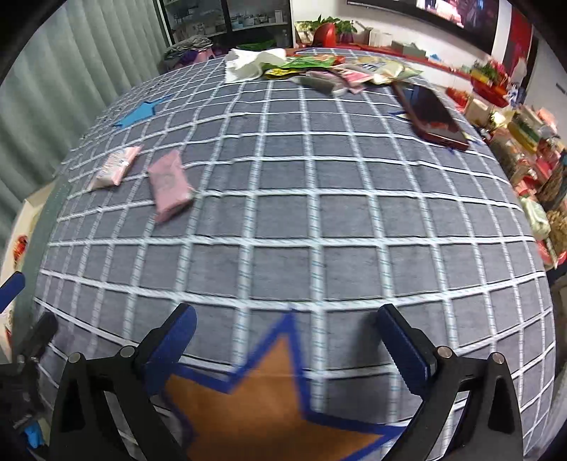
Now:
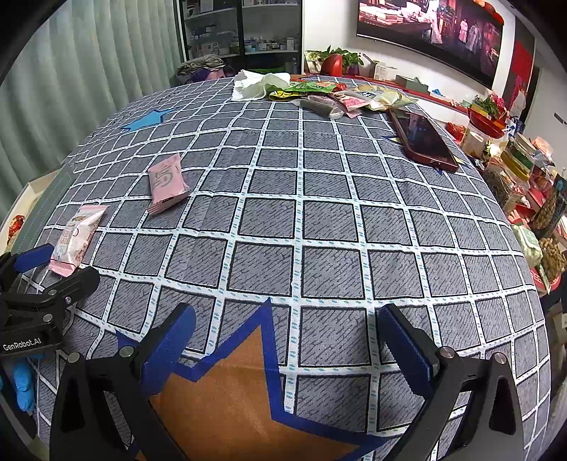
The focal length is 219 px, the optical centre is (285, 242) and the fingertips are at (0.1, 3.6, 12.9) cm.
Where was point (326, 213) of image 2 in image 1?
[341, 207]
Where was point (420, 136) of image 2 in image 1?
[428, 111]
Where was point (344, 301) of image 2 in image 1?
[366, 302]
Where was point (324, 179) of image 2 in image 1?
[335, 167]
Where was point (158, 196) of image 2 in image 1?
[163, 201]
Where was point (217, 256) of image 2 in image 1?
[233, 263]
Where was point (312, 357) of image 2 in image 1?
[339, 361]
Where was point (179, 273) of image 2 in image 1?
[196, 285]
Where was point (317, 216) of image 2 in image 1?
[333, 211]
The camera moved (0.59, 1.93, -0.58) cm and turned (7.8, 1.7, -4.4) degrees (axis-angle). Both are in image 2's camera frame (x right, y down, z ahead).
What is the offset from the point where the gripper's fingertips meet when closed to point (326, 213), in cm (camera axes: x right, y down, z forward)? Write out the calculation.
Same point in image 1: (341, 207)
Lens distortion: small
Corrected for the turn = (341, 207) rotated by (-7.8, -1.7, 4.4) degrees = (335, 241)
Parallax in y = 241 - 213 = 28 px
Pixels from centre = 241 - 242 = -1 px
Depth = (focal length * move down - pixels from centre * move ahead) / parallax = (219 * 1.93 - (-1) * (-0.58)) / 28 = (422.67 - 0.58) / 28 = 422.09 / 28 = 15.1 cm
Right of the camera = (x - centre x) * depth / focal length = (326 - 285) * 15.1 / 219 = 2.8 cm
Down from the camera = (y - centre y) * depth / focal length = (213 - 242) * 15.1 / 219 = -2.0 cm
From the fingertips = (right, down, depth) - fingertips = (2.8, -2.0, 15.1) - (0.1, 3.6, 12.9) = (2.7, -5.6, 2.2) cm
Between the fingers? no
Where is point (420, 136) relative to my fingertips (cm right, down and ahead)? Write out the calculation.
Same point in image 1: (428, 111)
Lens distortion: too large to triangulate
Depth by eye ≈ 22.4 cm
Right of the camera ≈ 17.9 cm
Down from the camera ≈ -14.0 cm
From the fingertips = (right, down, depth) - fingertips = (17.9, -14.0, 22.4) - (0.1, 3.6, 12.9) = (17.8, -17.6, 9.5) cm
Between the fingers? no
